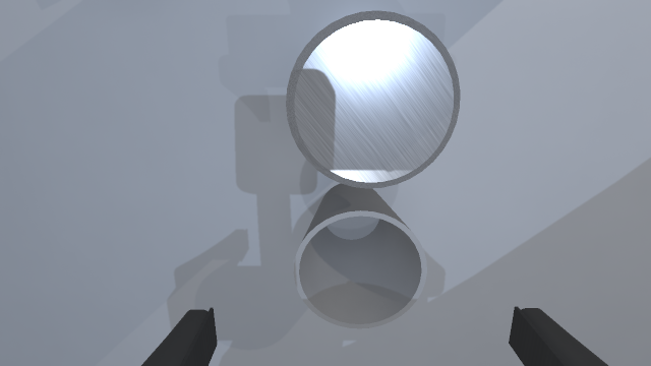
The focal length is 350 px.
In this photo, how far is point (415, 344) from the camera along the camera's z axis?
0.310 metres

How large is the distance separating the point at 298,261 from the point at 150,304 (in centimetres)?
19.2

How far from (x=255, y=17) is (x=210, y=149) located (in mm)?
100

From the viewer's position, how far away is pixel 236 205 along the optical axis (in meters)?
0.276

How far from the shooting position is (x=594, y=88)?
0.805 ft

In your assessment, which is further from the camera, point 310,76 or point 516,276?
point 516,276

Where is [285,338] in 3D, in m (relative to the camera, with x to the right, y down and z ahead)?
(-0.036, 0.139, 0.311)

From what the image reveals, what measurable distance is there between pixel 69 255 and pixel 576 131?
412 mm

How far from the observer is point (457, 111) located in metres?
0.147

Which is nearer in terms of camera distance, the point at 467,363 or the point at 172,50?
the point at 172,50

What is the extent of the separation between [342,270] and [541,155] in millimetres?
172

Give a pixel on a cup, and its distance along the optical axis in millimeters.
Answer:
(358, 260), 252 millimeters

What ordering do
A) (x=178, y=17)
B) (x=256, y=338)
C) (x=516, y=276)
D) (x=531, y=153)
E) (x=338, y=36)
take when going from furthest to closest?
(x=256, y=338) → (x=516, y=276) → (x=531, y=153) → (x=178, y=17) → (x=338, y=36)

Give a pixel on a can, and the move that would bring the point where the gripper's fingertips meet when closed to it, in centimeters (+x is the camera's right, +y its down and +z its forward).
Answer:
(372, 99), offset (0.8, -7.8, 3.8)

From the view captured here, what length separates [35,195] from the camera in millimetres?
277

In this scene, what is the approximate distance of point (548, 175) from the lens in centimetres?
26.4

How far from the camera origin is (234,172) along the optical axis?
10.55 inches

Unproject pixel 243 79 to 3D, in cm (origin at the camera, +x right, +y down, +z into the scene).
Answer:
(-5.8, -7.4, 24.8)

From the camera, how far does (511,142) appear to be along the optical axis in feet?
0.844
